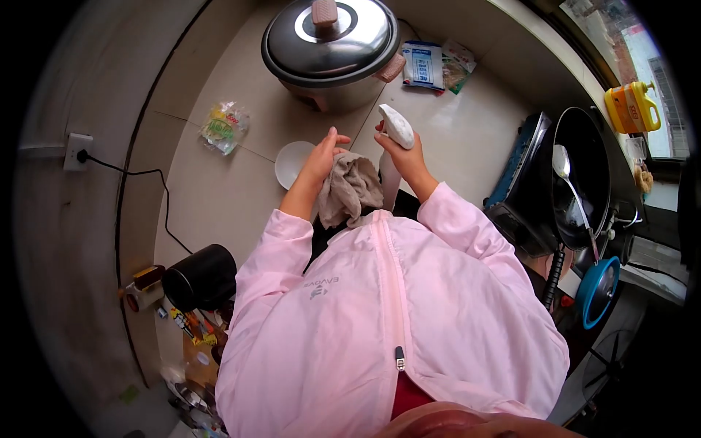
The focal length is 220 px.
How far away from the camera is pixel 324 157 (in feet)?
1.157

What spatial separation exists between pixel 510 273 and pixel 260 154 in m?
0.638

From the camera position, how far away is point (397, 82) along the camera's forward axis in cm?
52.9

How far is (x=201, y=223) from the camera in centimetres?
57.8

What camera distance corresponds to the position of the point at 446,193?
35.5 cm

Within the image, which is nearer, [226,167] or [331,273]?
[331,273]

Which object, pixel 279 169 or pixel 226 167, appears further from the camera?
pixel 226 167

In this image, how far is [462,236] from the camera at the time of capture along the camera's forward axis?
1.062 ft

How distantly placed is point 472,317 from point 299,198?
288 millimetres

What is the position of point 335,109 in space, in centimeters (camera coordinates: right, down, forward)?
(-4.5, -24.4, 48.3)

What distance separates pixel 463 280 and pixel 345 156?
0.261 m

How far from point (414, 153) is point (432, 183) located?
0.058m

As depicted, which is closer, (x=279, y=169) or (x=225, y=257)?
(x=279, y=169)

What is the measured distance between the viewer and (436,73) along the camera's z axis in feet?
1.617

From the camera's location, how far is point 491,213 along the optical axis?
52.0 centimetres

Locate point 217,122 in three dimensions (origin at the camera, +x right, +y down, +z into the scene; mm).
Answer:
(-401, -269, 524)

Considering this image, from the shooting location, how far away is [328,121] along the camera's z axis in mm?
523

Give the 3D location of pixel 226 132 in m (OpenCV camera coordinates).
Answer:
(-0.367, -0.232, 0.532)

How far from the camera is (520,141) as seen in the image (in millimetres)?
503

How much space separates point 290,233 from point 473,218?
29.8cm

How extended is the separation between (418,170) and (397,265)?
0.183 m
